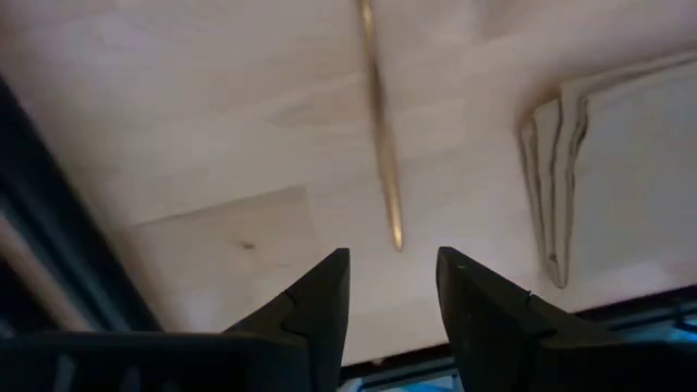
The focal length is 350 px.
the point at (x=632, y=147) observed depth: 0.170 m
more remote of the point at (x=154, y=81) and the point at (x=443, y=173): The point at (x=443, y=173)
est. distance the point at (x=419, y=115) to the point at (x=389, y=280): 0.094 m
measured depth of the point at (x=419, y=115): 0.162 m
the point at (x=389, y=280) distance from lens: 0.202 m
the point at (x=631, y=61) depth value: 0.159 m
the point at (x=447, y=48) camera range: 0.150 m
